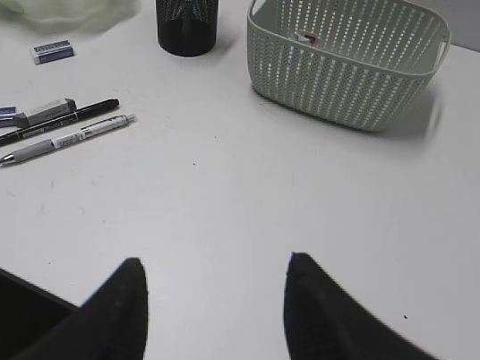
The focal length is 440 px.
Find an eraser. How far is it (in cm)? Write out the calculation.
Position in the image: (48, 53)
Edge pixels: (32, 56), (71, 47)
Apparent size = √((71 − 32)² + (56 − 47)²) = 40 px
True size ≈ 4.7 cm
Distance = focal length × true size ÷ apparent size = 440 × 4.7 ÷ 40 = 51.7 cm
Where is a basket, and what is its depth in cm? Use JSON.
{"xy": [343, 62], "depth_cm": 43.0}
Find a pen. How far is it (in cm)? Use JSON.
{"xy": [47, 147], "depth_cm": 44.3}
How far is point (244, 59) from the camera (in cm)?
56.7
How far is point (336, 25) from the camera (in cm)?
55.8
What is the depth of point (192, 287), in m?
0.363
